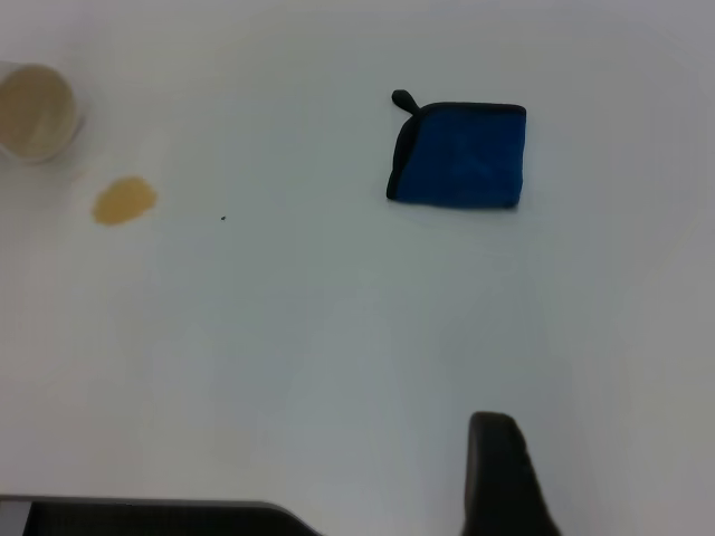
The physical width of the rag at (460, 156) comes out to 11.2 cm.
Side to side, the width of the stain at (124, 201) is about 5.7 cm.
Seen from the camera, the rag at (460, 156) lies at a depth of 59.5 cm.
